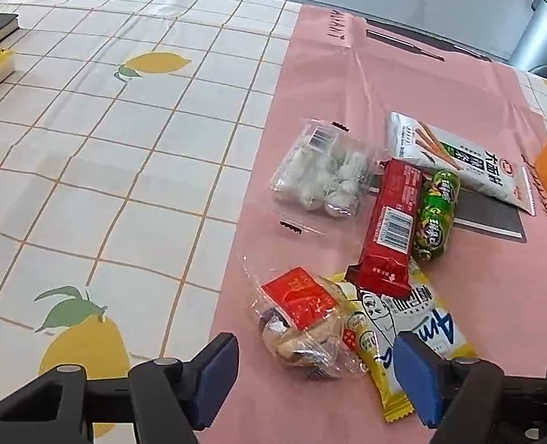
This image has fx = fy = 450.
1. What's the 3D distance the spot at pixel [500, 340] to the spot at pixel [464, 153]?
16.7 centimeters
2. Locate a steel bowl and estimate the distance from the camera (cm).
I can't see the steel bowl here.
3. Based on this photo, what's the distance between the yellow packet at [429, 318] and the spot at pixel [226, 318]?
10.8 centimeters
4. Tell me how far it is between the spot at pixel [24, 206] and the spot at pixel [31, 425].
21.2 centimeters
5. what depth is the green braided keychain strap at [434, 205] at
I'd need a view that shows the green braided keychain strap, and this one doesn't.
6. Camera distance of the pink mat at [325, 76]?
39.1 centimeters
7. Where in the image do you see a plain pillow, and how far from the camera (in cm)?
I can't see the plain pillow here.
